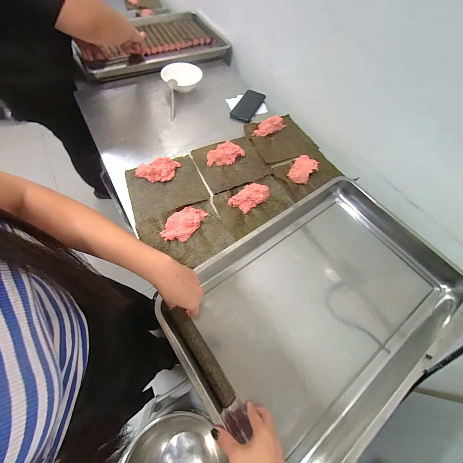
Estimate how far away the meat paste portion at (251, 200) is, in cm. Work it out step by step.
Edge pixels: (232, 207), (265, 185)
Physical size ≈ 10.7 cm
Apparent size = √((265 - 232)² + (207 - 185)²) = 40 px
Focal length ≈ 210 px
Depth = focal length · physical size / apparent size = 210 · 10.7 / 40 = 56.2 cm
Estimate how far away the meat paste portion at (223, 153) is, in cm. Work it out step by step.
Edge pixels: (206, 163), (243, 149)
Physical size ≈ 12.0 cm
Apparent size = √((243 - 206)² + (163 - 149)²) = 40 px
Depth = focal length · physical size / apparent size = 210 · 12.0 / 40 = 63.0 cm
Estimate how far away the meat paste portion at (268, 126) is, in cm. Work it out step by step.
Edge pixels: (251, 134), (283, 119)
Physical size ≈ 11.8 cm
Apparent size = √((283 - 251)² + (134 - 119)²) = 35 px
Depth = focal length · physical size / apparent size = 210 · 11.8 / 35 = 70.8 cm
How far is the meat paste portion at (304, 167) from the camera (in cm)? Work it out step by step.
Edge pixels: (309, 156), (293, 182)
Physical size ≈ 8.8 cm
Apparent size = √((309 - 293)² + (182 - 156)²) = 31 px
Depth = focal length · physical size / apparent size = 210 · 8.8 / 31 = 59.6 cm
